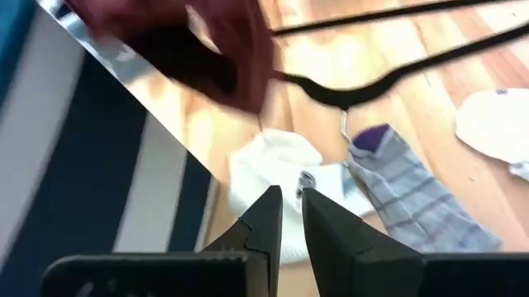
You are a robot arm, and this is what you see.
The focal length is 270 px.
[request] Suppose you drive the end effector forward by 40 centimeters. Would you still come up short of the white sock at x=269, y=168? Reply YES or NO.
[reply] NO
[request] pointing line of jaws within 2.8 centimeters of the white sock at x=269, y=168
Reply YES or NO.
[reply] NO
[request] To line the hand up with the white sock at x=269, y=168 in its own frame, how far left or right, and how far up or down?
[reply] left by 0.8 centimeters / down by 6.7 centimeters
